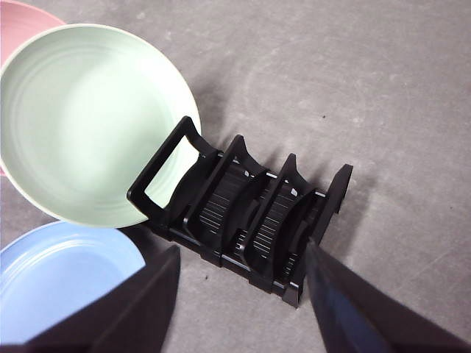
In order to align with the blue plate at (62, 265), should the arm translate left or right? left
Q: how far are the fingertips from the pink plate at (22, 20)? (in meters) 0.428
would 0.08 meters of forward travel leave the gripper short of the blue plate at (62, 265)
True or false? true
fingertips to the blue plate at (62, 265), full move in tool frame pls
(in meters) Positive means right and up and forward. [-0.190, -0.145, 0.193]
